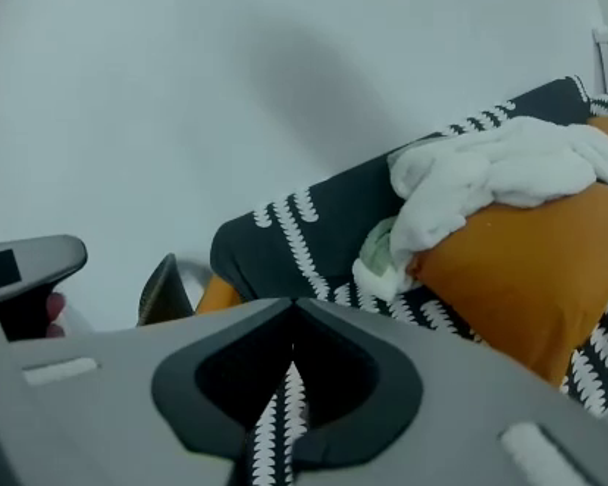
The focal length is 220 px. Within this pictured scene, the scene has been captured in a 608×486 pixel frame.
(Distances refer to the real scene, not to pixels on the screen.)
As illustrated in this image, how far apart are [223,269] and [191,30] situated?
681 mm

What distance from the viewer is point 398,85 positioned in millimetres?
477

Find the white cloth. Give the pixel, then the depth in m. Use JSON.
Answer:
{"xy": [504, 171], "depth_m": 0.352}

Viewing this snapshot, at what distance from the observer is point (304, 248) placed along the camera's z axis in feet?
1.990

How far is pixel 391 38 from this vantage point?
1.350ft

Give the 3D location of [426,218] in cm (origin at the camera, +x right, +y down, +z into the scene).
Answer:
(24.5, -4.2, 42.0)

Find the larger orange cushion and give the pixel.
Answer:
(529,273)

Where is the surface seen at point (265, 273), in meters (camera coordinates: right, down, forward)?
(-0.107, 0.087, 0.633)

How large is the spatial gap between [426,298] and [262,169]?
520 millimetres

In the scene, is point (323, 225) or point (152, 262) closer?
point (323, 225)

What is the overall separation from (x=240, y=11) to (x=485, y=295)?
0.827m

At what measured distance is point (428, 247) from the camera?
424 millimetres

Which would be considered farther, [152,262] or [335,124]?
[152,262]

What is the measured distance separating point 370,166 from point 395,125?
139mm

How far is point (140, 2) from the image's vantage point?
0.317 meters

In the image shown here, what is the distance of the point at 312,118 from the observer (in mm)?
522

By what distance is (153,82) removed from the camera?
0.454 m

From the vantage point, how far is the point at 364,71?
0.459m

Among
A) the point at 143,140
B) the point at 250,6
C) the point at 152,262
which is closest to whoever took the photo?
the point at 250,6
